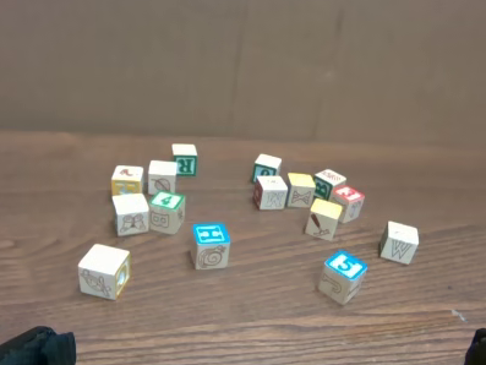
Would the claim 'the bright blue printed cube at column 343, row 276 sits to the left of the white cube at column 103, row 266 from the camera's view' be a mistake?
yes
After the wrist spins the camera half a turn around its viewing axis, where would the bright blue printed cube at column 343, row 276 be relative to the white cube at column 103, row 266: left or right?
left
